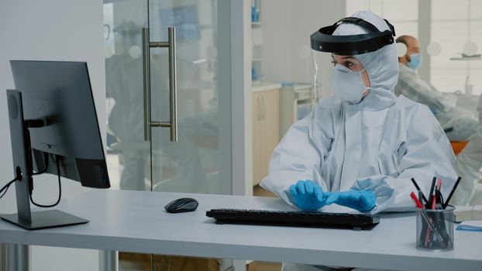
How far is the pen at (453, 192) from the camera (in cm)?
287.3
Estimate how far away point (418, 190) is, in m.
2.831
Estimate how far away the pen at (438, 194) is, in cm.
283.4
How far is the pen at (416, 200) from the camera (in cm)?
282.4
